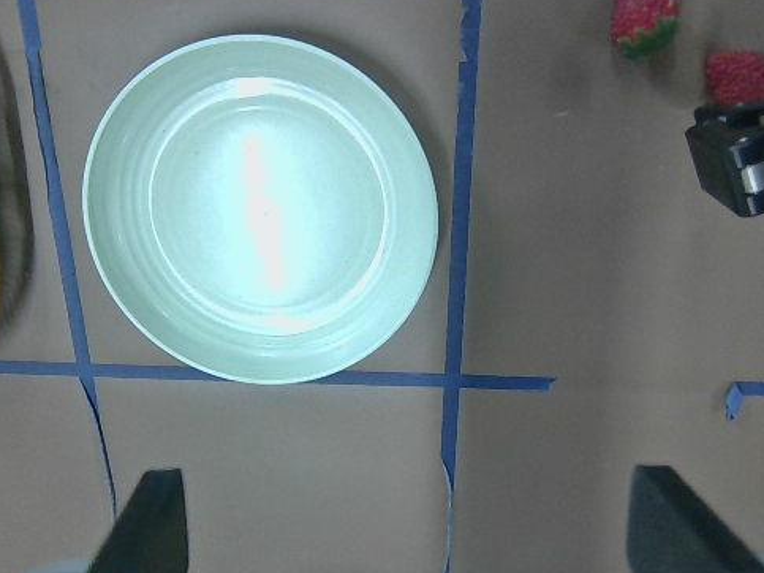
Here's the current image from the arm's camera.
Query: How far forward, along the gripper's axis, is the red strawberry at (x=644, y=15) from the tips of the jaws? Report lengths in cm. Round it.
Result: 22
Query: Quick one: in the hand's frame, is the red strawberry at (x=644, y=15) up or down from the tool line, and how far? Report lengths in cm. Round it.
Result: up by 13
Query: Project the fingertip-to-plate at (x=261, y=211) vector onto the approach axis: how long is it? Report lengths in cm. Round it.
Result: 27
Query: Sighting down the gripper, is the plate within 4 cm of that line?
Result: No.
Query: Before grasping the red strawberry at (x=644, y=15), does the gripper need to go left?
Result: No.
